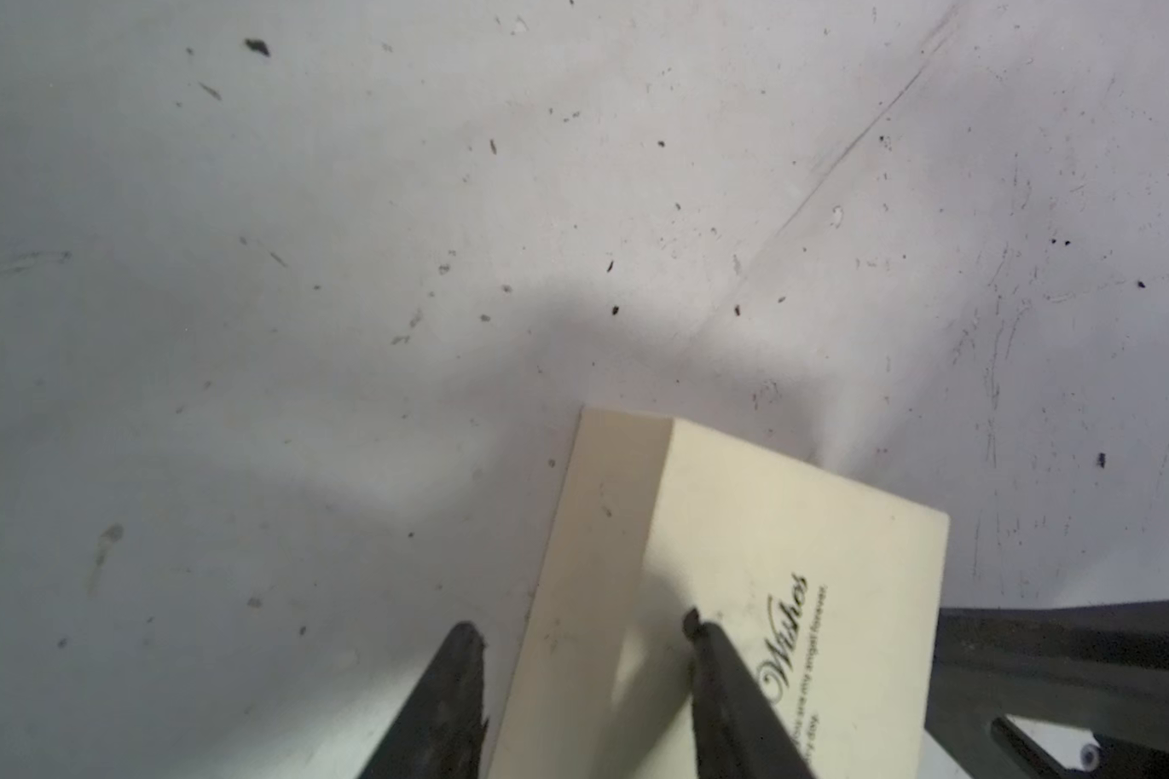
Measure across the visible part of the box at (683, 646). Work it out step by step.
True size ≈ 8.6 cm
Edges: (528, 626), (928, 678)
Apparent size = √((928 - 528)² + (678 - 626)²) = 403 px
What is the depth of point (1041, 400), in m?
0.21
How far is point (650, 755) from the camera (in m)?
0.09
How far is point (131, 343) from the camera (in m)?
0.09
